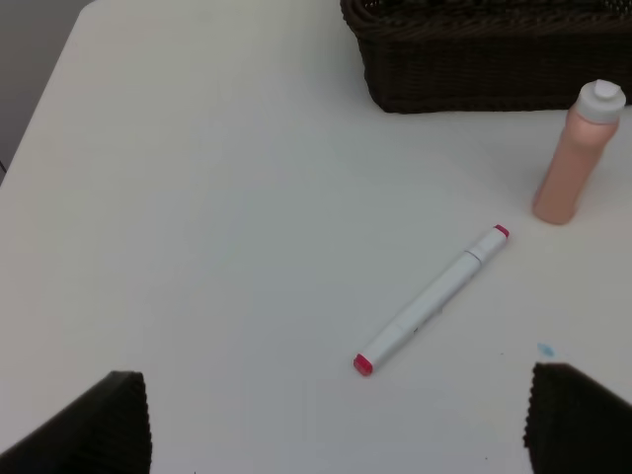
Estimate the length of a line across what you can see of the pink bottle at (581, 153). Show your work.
Physical size ≈ 2.6 cm
Edges: (559, 142), (598, 161)
Size in pixels = √((598 - 559)² + (161 - 142)²) = 43 px
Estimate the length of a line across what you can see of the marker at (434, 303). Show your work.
Physical size ≈ 1.6 cm
Edges: (423, 291), (441, 310)
Size in pixels = √((441 - 423)² + (310 - 291)²) = 26 px
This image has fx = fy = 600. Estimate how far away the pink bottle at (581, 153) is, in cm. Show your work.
Depth = focal length · physical size / size in pixels = 600 · 2.6 / 43 = 36.3 cm
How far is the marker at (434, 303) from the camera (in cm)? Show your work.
Depth = focal length · physical size / size in pixels = 600 · 1.6 / 26 = 36.9 cm
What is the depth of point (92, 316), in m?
0.399
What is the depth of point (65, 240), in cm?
44.1
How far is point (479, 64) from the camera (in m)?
0.451
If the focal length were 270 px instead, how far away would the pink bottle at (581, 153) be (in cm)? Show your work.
Depth = focal length · physical size / size in pixels = 270 · 2.6 / 43 = 16.3 cm
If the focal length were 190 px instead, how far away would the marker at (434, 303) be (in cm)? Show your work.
Depth = focal length · physical size / size in pixels = 190 · 1.6 / 26 = 11.7 cm
